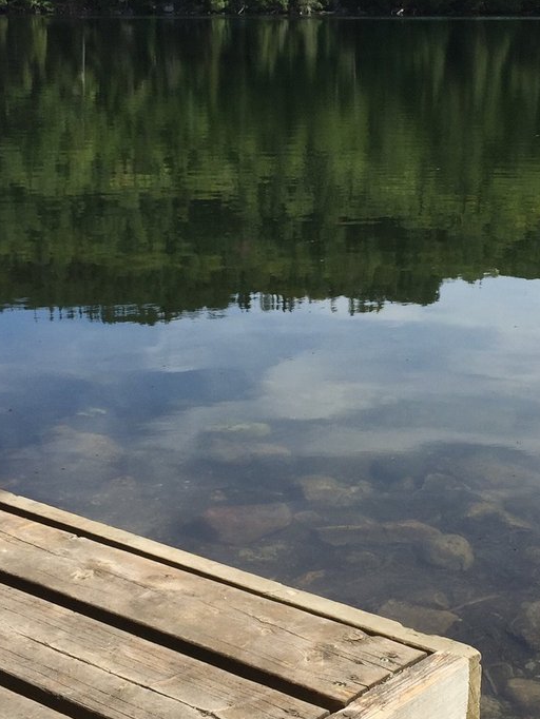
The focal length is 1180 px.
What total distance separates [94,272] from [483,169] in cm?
837

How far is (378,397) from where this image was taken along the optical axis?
8586mm

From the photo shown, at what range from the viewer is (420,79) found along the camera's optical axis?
3673 centimetres

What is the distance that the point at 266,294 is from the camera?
11.6m

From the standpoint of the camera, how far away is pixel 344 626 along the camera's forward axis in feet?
10.9

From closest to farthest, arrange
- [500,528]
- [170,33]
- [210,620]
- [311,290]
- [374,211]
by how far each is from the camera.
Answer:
[210,620], [500,528], [311,290], [374,211], [170,33]

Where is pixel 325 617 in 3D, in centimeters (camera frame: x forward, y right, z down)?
(339, 16, 73)

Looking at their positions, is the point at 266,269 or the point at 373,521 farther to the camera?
the point at 266,269

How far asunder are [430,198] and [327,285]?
4937mm

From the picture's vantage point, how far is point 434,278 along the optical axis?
1210cm

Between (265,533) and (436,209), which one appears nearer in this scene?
(265,533)

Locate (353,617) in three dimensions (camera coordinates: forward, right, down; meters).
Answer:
(3.37, 0.24, 0.73)

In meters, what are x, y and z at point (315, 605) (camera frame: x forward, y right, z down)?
(3.45, 0.14, 0.71)

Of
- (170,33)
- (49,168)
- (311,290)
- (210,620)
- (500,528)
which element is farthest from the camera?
(170,33)

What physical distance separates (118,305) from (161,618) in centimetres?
810

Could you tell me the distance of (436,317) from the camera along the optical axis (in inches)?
420

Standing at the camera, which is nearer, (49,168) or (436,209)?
(436,209)

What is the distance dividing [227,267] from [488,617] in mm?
7554

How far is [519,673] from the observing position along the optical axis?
5189 millimetres

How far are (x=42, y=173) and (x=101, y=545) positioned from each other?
51.1 ft

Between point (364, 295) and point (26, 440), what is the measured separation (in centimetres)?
449

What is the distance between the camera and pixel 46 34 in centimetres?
7773

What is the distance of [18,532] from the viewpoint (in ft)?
13.0
